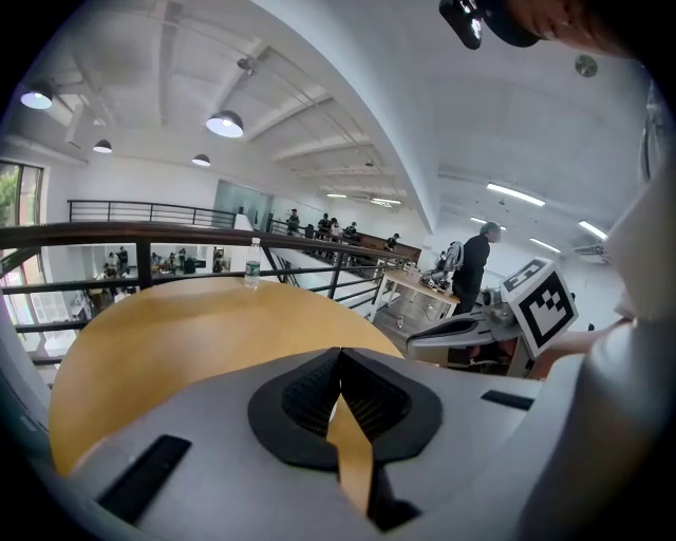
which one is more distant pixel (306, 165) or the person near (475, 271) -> Pixel (306, 165) is further away.
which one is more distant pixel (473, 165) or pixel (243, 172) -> Pixel (243, 172) is further away.
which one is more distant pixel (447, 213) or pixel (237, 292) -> Pixel (447, 213) is further away.
